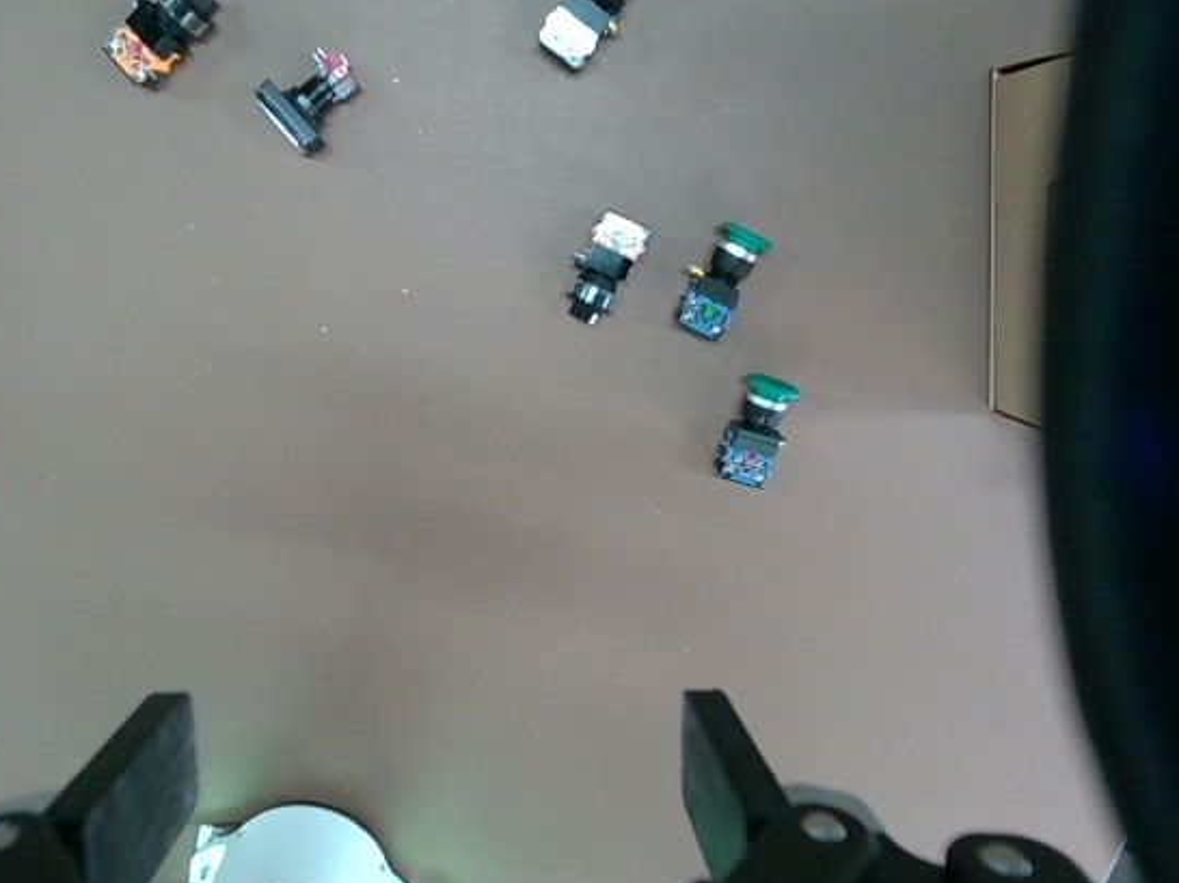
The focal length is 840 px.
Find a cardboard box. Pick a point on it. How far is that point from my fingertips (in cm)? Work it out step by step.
Where the fingertips would meet: at (438, 718), depth ≈ 16.4 cm
Cardboard box: at (1033, 87), depth ≈ 52.9 cm
Forward = object depth - fingertip depth = 52.9 - 16.4 = 36.5 cm
Right of the fingertips ≈ 35.6 cm
Down from the fingertips ≈ -26.8 cm
Total distance = √(forward² + right² + down²) = √(36.5² + 35.6² + (-26.8)²) = 57.6 cm
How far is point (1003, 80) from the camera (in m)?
0.558
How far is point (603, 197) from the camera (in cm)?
59.4
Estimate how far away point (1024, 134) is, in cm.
54.3
